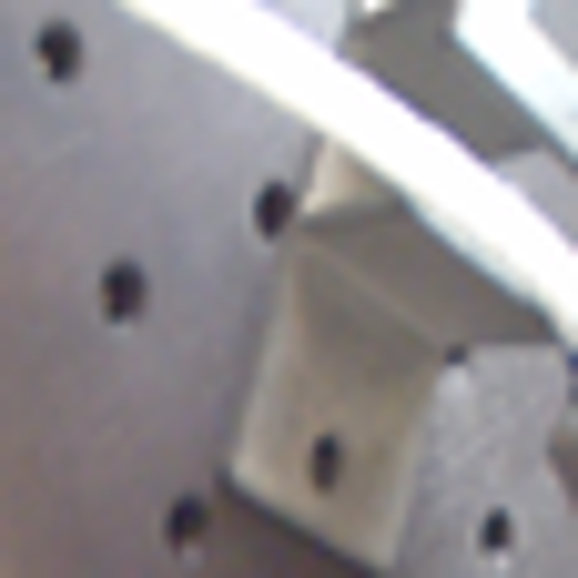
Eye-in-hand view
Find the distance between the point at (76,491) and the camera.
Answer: around 13.2 cm
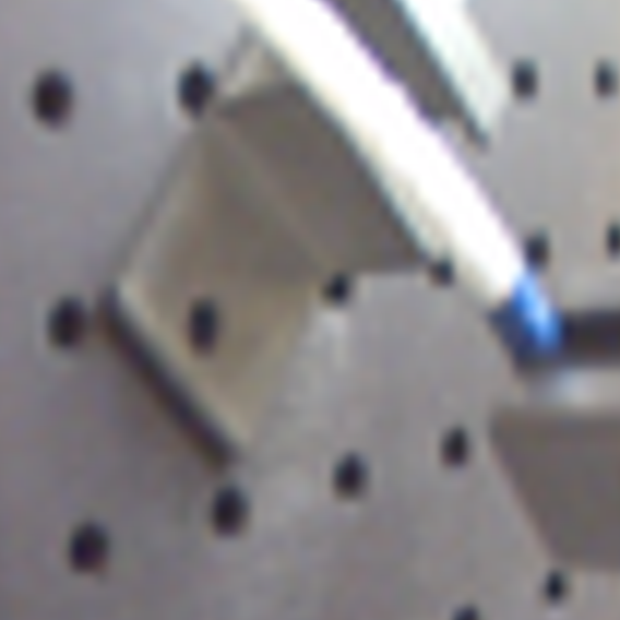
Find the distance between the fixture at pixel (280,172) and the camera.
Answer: around 19.1 cm
